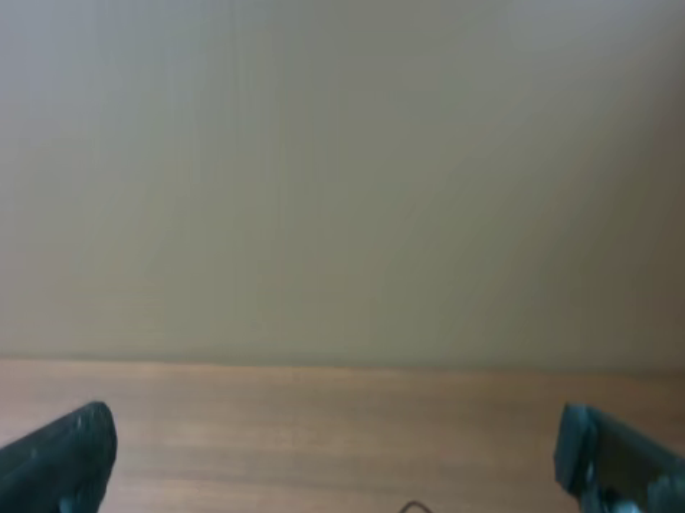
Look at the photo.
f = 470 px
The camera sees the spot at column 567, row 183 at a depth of 58.8 centimeters.
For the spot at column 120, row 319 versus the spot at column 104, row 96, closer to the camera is the spot at column 104, row 96.
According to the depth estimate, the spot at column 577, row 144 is 57.1 centimeters from the camera.
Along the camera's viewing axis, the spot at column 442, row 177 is 60.3 centimeters out.
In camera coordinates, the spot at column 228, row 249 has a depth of 66.8 centimeters.
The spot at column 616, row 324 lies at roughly 64.3 centimeters from the camera.
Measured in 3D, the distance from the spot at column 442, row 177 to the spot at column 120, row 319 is 53.3 centimeters.
